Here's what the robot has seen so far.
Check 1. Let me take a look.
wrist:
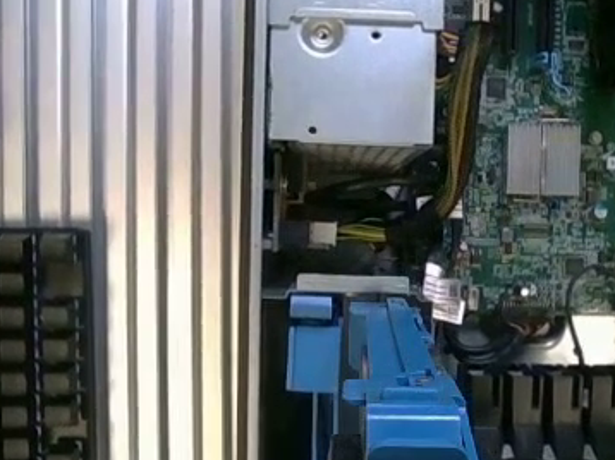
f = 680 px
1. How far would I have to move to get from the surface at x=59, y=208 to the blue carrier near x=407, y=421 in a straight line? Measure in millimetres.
357 mm
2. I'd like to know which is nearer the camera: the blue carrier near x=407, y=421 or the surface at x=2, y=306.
the blue carrier near x=407, y=421
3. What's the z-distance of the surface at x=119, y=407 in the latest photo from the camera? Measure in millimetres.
435 mm
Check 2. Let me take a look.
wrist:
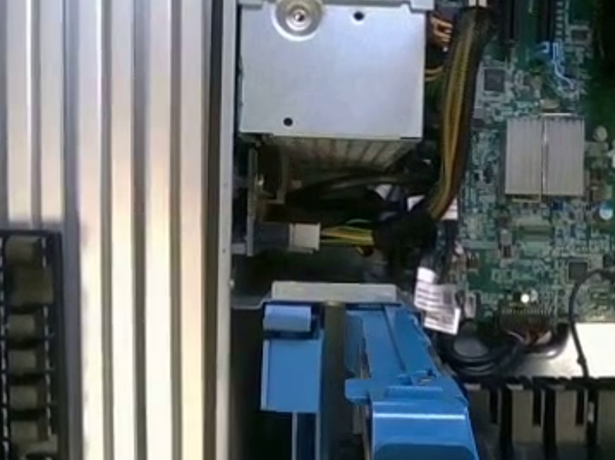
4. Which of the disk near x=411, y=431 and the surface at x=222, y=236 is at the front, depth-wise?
the disk near x=411, y=431
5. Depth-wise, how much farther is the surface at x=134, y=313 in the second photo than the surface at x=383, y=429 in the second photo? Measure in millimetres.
283 mm
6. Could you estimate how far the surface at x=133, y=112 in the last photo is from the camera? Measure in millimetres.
407 mm
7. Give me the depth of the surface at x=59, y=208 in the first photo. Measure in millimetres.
434 mm
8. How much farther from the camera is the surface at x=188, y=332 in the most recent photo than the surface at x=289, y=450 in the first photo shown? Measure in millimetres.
101 mm
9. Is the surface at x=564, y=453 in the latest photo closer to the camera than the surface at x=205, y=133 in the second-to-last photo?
yep
